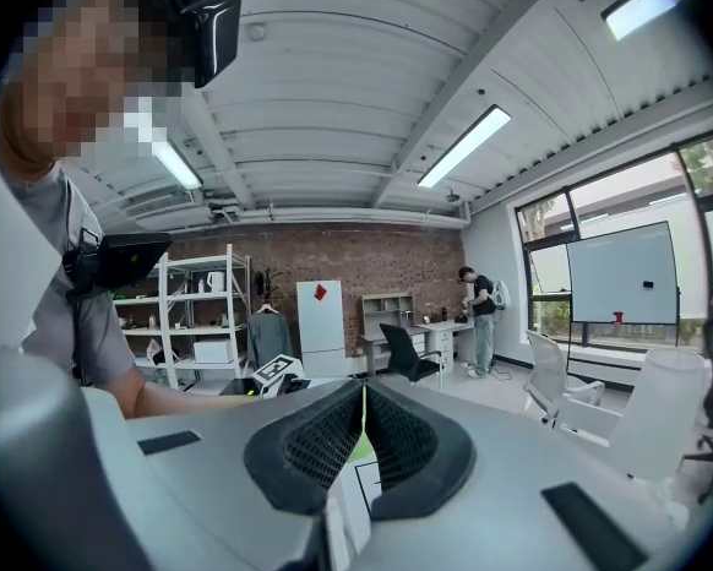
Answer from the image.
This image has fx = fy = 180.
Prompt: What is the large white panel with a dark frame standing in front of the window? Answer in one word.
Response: Whiteboard.

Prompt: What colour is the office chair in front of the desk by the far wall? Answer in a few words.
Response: Black.

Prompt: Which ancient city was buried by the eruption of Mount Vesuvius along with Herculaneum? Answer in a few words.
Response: Pompeii.

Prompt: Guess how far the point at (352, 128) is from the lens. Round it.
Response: Estimated at 1.6 m.

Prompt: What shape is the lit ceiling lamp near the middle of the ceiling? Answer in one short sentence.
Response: It is a long, thin rectangle.

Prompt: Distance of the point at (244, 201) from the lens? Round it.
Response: The depth is 2.4 m.

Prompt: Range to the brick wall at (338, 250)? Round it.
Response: Roughly 3.2 m.

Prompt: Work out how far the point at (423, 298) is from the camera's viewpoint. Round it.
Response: It's about 3.5 m away.

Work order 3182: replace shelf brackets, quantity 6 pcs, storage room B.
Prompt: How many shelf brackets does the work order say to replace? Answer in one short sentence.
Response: The work order says to replace 6 pcs.

